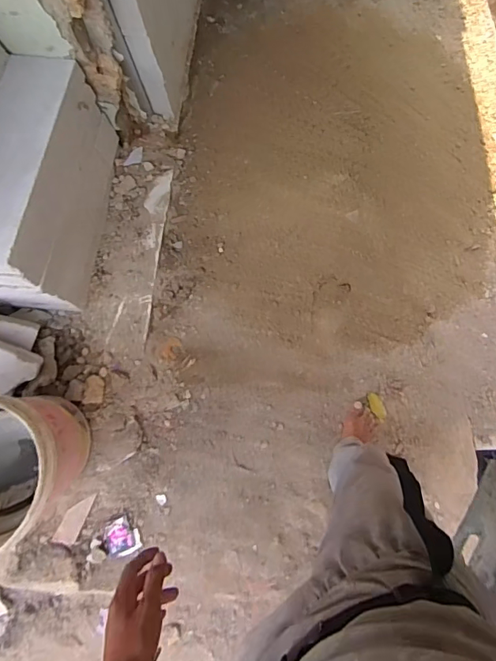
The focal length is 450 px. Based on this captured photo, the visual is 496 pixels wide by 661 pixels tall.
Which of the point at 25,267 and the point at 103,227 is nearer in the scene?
the point at 25,267

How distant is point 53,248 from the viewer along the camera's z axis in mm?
1235

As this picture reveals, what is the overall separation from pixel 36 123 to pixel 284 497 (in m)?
1.194

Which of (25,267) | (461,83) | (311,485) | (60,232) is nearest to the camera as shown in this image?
(25,267)

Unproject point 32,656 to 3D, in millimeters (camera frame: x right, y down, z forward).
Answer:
(-497, 741, 1388)

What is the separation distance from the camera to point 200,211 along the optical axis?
152.6cm

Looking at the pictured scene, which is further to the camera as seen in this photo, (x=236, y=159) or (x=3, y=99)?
(x=236, y=159)

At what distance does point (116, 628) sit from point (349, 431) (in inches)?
36.95

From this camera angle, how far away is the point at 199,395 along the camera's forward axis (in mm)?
1476

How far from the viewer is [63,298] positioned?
1.333 meters

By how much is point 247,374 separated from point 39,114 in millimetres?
931

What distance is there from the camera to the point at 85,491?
4.520 feet

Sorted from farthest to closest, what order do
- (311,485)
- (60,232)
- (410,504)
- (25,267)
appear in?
1. (311,485)
2. (60,232)
3. (25,267)
4. (410,504)

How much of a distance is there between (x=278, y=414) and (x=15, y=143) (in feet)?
3.379

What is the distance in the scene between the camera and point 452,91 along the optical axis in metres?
1.518

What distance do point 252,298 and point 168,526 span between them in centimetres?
65.9

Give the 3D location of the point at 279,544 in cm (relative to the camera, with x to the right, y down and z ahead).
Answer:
(10.2, 54.4, 138.6)

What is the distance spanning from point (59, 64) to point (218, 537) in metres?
1.353

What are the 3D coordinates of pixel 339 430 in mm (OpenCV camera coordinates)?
(287, 276, 1433)

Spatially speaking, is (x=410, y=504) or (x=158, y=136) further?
(x=158, y=136)

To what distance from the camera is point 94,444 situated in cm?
137.9

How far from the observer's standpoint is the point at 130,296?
1.477 meters

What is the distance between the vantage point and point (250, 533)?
4.593 feet
